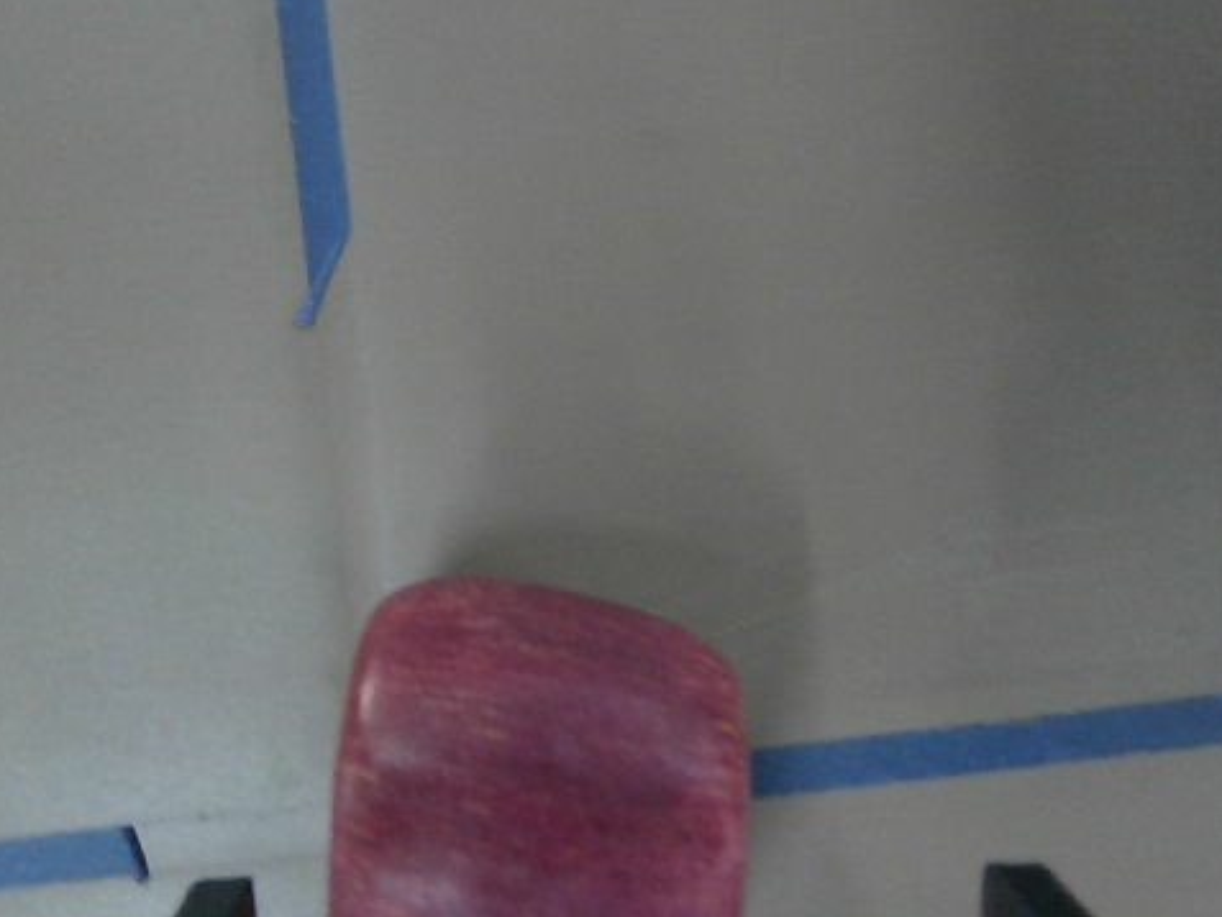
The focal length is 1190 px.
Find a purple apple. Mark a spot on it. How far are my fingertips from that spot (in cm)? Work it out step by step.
Where the fingertips would meet: at (610, 897), depth ~ 16.0 cm
Purple apple: at (536, 867), depth ~ 18.4 cm
Forward = object depth - fingertip depth = 18.4 - 16.0 = 2.4 cm
Right of the fingertips ~ -1.0 cm
Down from the fingertips ~ 0.4 cm
Total distance = sqrt(forward**2 + right**2 + down**2) = sqrt(2.4**2 + (-1.0)**2 + 0.4**2) = 2.6 cm
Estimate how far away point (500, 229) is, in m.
0.24
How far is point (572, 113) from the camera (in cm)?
23.9
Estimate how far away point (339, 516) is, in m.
0.24
